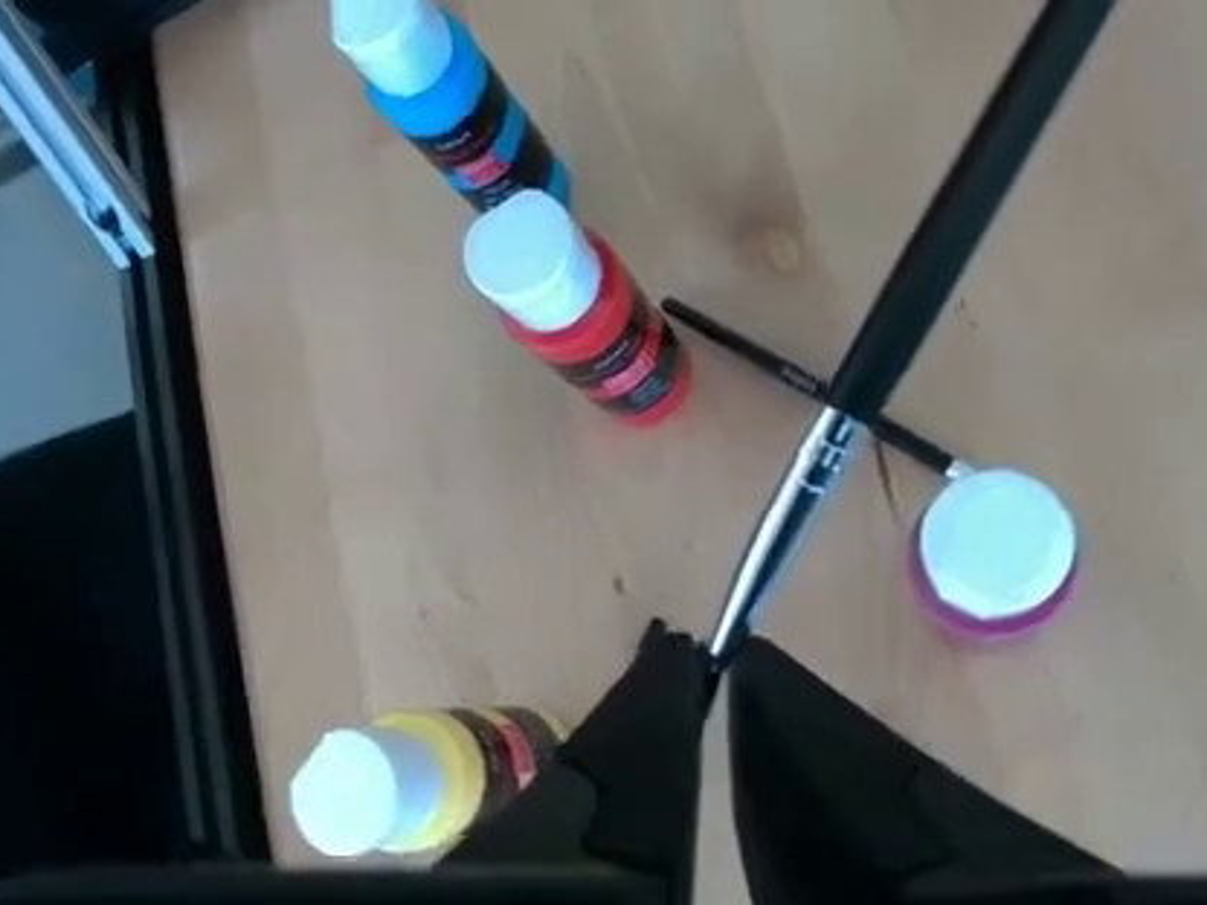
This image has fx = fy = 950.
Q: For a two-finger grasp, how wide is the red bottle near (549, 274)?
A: 31 mm
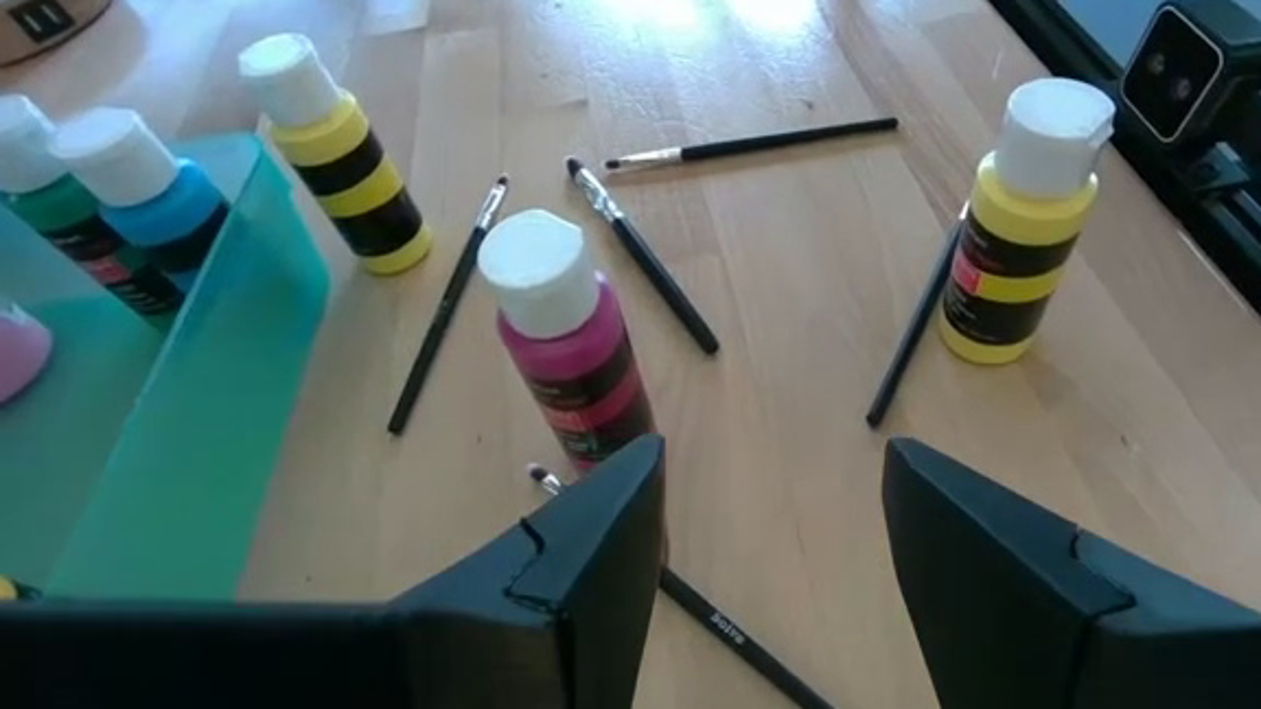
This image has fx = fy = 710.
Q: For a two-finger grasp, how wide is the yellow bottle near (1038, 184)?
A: 32 mm
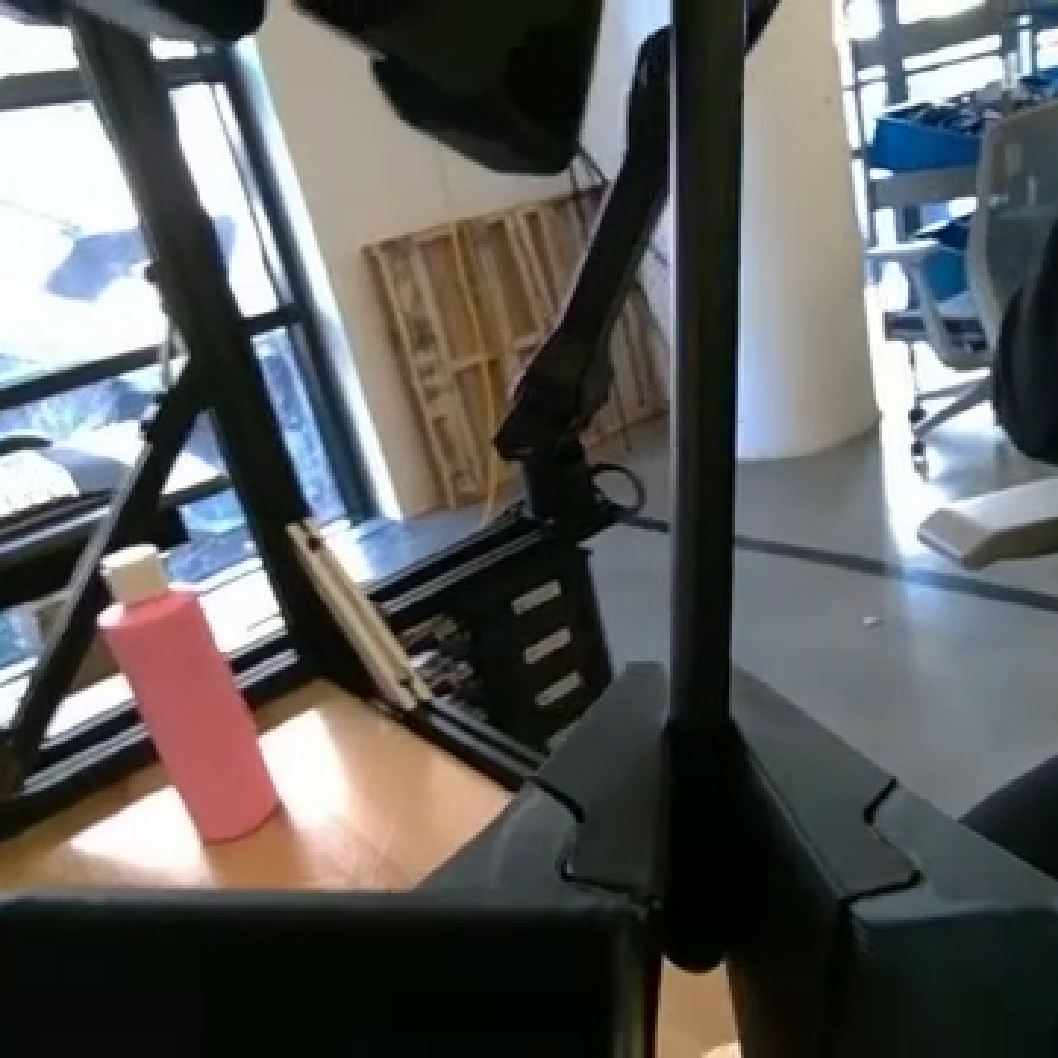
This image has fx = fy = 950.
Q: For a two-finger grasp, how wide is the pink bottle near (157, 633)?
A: 47 mm
